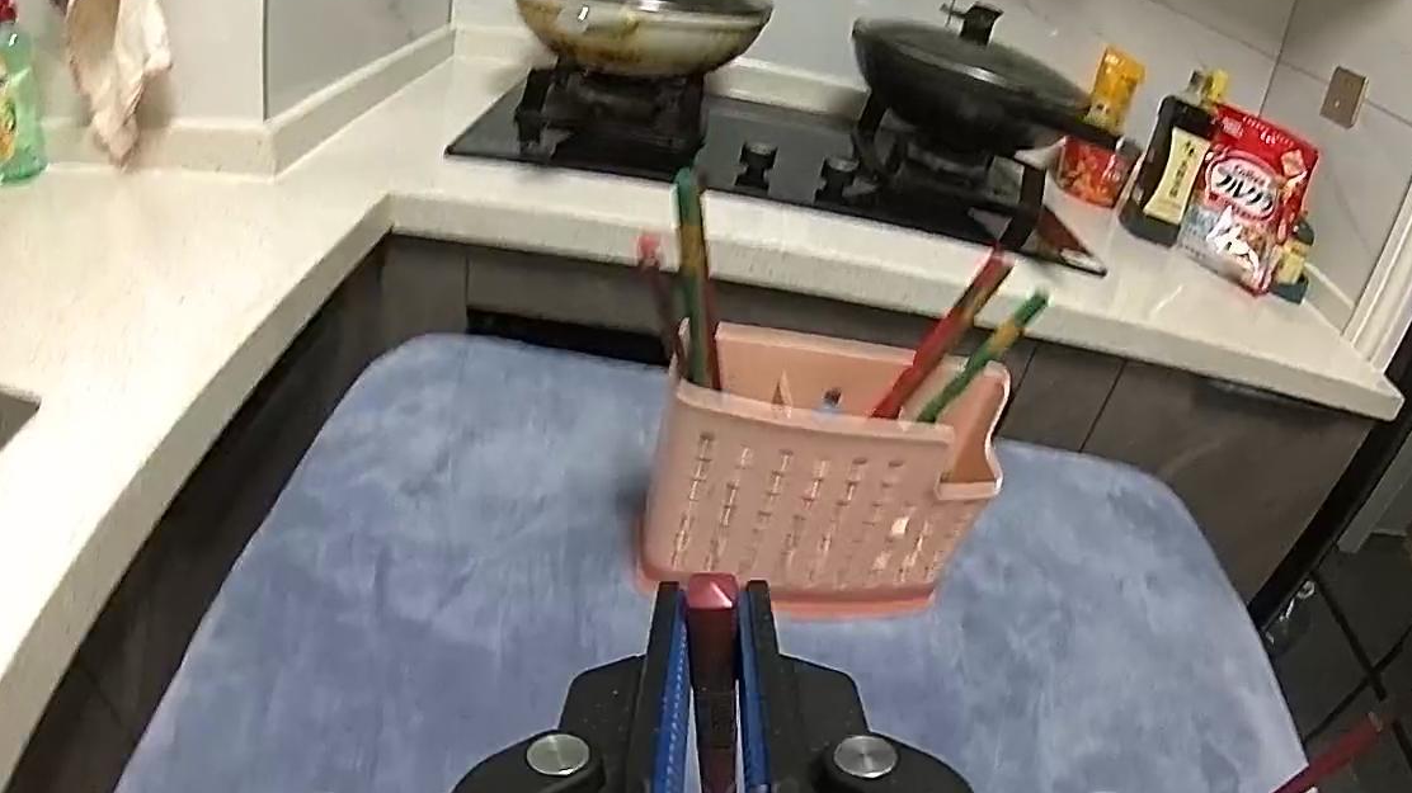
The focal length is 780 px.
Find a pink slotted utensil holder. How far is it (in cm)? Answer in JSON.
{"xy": [839, 506], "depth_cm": 39.5}
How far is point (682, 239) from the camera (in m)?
0.305
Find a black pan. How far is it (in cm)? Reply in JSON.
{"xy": [974, 94], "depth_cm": 79.6}
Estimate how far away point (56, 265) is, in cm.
48.2
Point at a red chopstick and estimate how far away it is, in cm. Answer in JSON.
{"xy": [996, 272], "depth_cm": 38.5}
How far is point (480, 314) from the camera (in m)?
0.770
